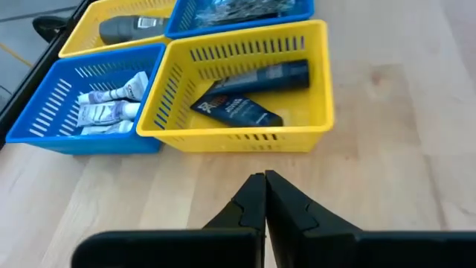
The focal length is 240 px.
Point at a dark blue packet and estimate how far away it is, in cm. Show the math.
Pixel: (285, 75)
Edges: (212, 85), (307, 73)
Apparent span = sqrt((307 - 212)^2 + (85 - 73)^2) = 96 px
True span ≈ 9.7 cm
Distance from the camera = focal length * true span / apparent span = 240 * 9.7 / 96 = 24.2 cm
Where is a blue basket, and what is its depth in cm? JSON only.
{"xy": [79, 74], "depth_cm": 29.1}
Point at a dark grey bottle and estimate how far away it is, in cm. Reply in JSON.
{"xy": [124, 28], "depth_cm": 31.4}
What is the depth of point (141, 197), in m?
0.231
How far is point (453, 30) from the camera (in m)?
0.231
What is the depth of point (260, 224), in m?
0.062
